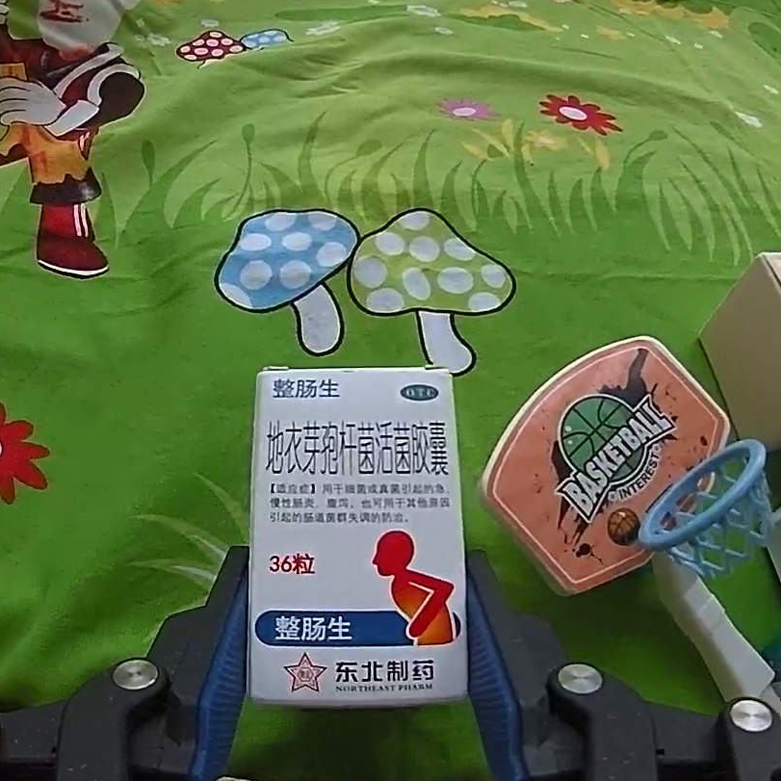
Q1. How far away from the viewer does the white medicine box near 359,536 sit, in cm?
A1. Estimated at 10.7 centimeters.

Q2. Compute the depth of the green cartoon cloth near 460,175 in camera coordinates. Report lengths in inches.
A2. 9.0 inches from the camera.

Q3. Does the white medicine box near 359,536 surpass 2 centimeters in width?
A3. Yes.

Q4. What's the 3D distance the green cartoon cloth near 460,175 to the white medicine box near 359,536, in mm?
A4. roughly 175 millimeters

